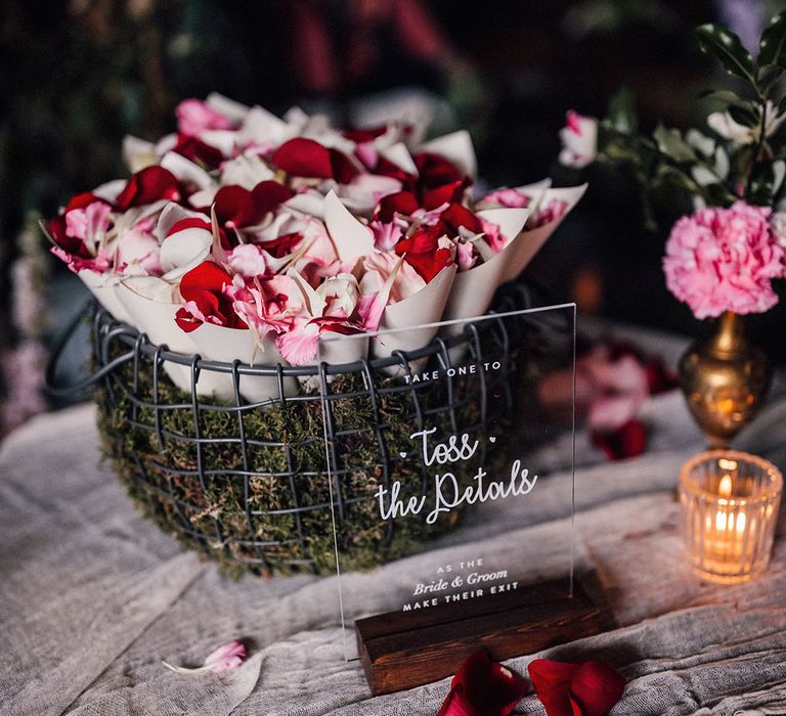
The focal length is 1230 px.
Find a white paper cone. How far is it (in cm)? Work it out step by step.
Pixel: (486, 272)
Edges: (456, 318), (518, 209)
Span in pixels = √((518 − 456)² + (318 − 209)²) = 125 px
True span ≈ 6.8 cm
Distance = focal length × true span / span in pixels = 1230 × 6.8 / 125 = 66.9 cm
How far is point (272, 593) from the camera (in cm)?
73.0
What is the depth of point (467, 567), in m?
0.68
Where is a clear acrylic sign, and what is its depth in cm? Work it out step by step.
Pixel: (449, 466)
Edges: (416, 632), (477, 319)
Span in pixels = √((477 − 416)² + (632 − 319)²) = 319 px
True span ≈ 17.7 cm
Distance = focal length × true span / span in pixels = 1230 × 17.7 / 319 = 68.2 cm
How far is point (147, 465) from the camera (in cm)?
69.2
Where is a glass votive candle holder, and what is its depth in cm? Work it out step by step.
Pixel: (729, 513)
Edges: (729, 583), (730, 450)
Span in pixels = √((730 − 729)² + (583 − 450)²) = 133 px
True span ≈ 7.8 cm
Distance = focal length × true span / span in pixels = 1230 × 7.8 / 133 = 72.1 cm
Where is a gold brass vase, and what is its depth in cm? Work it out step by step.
Pixel: (725, 381)
Edges: (717, 446), (731, 312)
Span in pixels = √((731 − 717)² + (446 − 312)²) = 135 px
True span ≈ 8.4 cm
Distance = focal length × true span / span in pixels = 1230 × 8.4 / 135 = 76.5 cm
